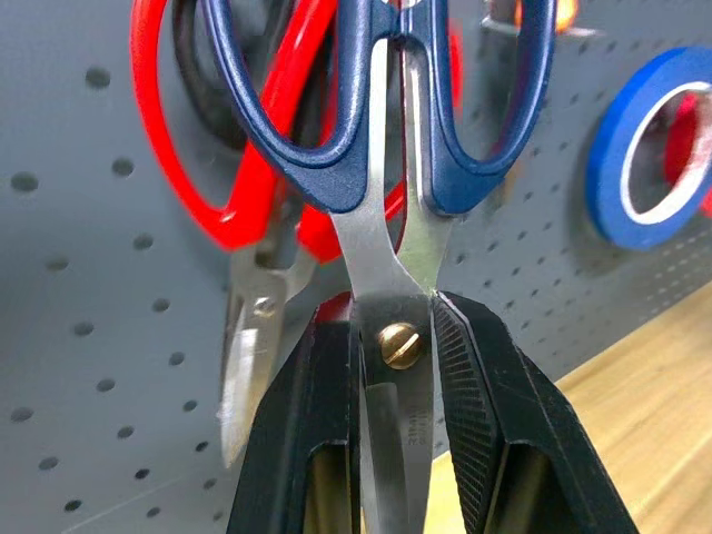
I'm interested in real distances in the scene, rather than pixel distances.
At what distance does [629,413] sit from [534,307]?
0.13m

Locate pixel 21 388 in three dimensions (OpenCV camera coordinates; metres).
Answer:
(-0.115, 0.041, 0.149)

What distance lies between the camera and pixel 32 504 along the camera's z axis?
16.9 cm

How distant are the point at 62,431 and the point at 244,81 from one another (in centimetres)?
15.7

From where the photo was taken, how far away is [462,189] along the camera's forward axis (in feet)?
0.29

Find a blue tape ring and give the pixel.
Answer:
(645, 160)

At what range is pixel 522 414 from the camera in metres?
0.06

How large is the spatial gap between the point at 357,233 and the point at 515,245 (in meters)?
0.20

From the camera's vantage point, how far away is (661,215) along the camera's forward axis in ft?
0.94

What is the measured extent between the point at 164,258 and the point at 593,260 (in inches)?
11.22

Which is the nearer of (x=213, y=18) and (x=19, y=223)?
(x=213, y=18)

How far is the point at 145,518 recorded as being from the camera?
20.1cm

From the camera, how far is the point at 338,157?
0.259ft

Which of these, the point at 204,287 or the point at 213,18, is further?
the point at 204,287

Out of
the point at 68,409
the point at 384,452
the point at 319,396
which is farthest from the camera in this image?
the point at 68,409

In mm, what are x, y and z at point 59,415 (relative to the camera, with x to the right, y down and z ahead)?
(-109, 54, 159)

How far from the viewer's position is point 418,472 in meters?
0.11

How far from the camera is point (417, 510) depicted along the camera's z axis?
0.11 meters
